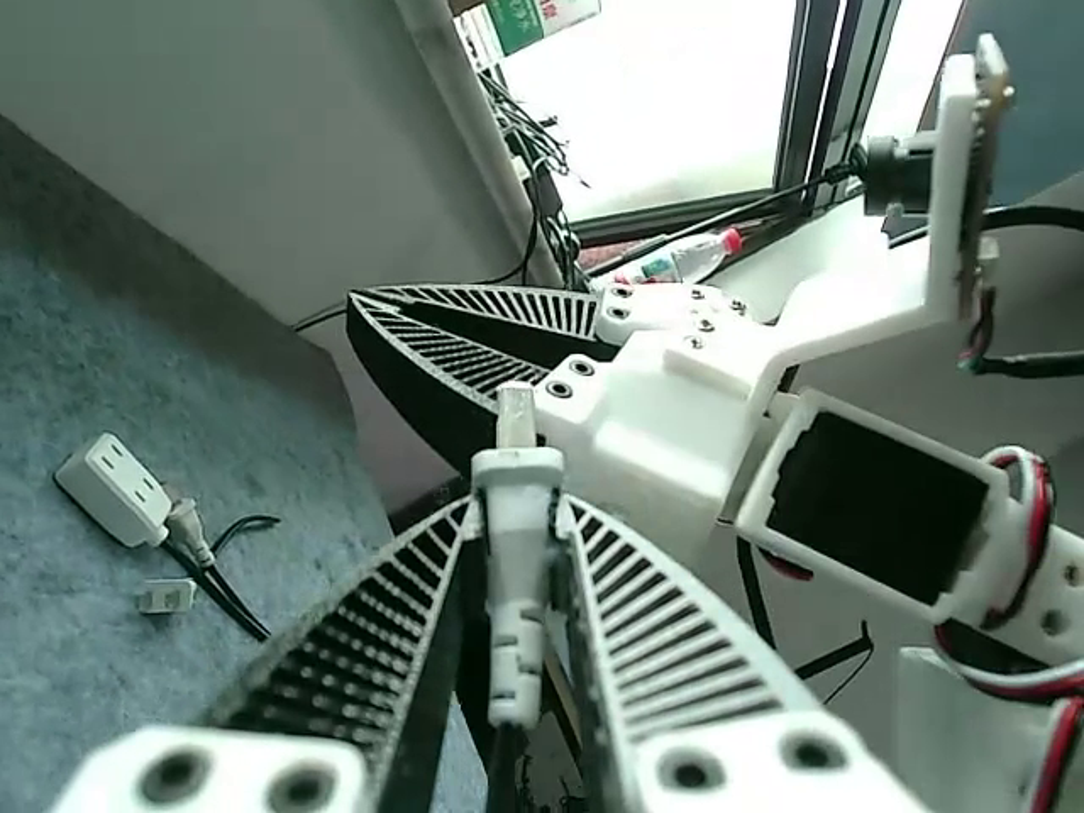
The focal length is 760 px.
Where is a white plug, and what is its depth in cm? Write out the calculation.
Pixel: (104, 478)
Edge pixels: (77, 451), (163, 537)
Size in pixels = √((163 − 77)² + (537 − 451)²) = 122 px
Actual size ≈ 5.7 cm
Distance from the camera = focal length × actual size ÷ size in pixels = 760 × 5.7 ÷ 122 = 35.5 cm
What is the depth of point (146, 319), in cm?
50.5
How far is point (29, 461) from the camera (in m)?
0.346
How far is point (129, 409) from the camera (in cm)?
43.8
